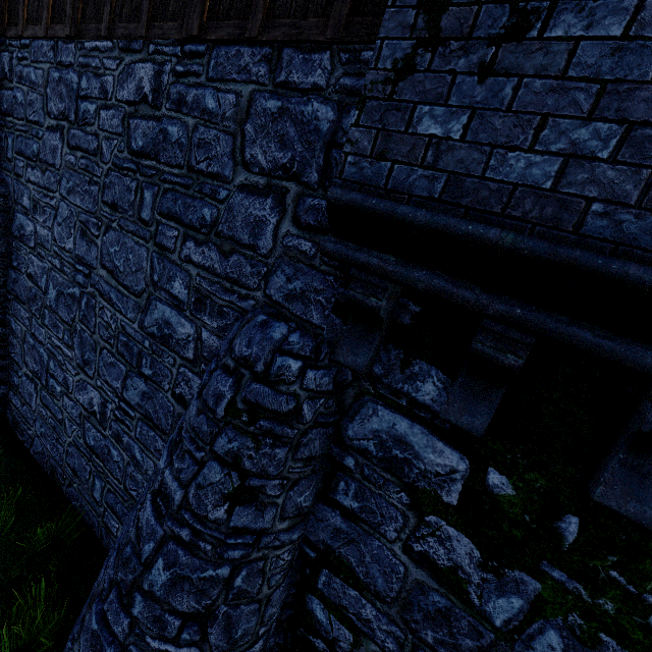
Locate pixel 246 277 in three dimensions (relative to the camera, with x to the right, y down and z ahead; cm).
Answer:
(-90, -55, 368)

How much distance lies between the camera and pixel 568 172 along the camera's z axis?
1789 mm

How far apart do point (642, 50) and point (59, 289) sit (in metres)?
7.86

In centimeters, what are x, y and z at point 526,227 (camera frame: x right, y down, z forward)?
(117, -57, 191)

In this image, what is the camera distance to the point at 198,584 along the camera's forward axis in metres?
2.83

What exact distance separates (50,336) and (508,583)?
7.97 m

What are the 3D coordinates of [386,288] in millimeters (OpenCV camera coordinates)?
(453, -278, 2436)

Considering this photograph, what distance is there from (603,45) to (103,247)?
6054mm

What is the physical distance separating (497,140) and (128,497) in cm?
661

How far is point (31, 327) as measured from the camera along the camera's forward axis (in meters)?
6.77

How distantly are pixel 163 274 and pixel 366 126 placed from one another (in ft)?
10.9

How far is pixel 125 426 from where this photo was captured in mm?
5168

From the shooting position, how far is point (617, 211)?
1.70 meters

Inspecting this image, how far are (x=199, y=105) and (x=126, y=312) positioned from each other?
3.04m

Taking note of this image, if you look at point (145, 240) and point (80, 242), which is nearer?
point (145, 240)

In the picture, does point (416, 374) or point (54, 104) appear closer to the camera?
point (416, 374)

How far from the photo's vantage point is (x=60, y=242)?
587 centimetres

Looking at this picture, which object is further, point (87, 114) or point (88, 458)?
point (88, 458)

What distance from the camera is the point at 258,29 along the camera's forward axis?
3.27 m

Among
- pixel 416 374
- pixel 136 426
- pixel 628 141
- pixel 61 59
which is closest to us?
pixel 628 141

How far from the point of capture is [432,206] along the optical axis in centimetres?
216

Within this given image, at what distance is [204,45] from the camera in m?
3.78

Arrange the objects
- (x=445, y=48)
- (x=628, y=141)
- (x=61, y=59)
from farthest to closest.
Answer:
(x=61, y=59)
(x=445, y=48)
(x=628, y=141)
